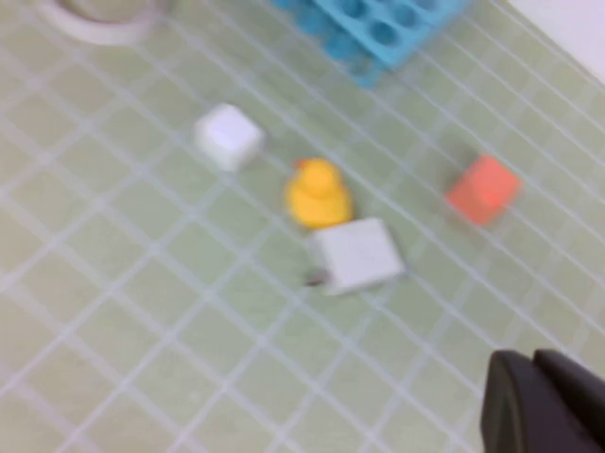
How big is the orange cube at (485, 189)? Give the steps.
Real span ≈ 5.1 cm
Endpoints: (463, 214), (505, 167)
Span in the image = sqrt((505 - 463)^2 + (214 - 167)^2) = 63 px
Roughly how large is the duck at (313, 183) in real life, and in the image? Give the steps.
Real span ≈ 5.4 cm
Endpoints: (306, 159), (326, 228)
Span in the image = sqrt((326 - 306)^2 + (228 - 159)^2) = 72 px
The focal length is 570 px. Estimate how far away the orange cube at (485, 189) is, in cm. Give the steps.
Distance from the camera = focal length * real span / span in the image = 570 * 5.1 / 63 = 46.1 cm
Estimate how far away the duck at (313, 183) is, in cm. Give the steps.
Distance from the camera = focal length * real span / span in the image = 570 * 5.4 / 72 = 42.8 cm
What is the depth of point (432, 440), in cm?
40.5
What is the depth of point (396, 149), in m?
0.500
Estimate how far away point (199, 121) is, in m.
0.457
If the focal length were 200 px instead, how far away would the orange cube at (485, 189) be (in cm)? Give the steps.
Distance from the camera = focal length * real span / span in the image = 200 * 5.1 / 63 = 16.2 cm
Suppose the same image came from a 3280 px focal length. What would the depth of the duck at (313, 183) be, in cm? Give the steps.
Distance from the camera = focal length * real span / span in the image = 3280 * 5.4 / 72 = 246.0 cm
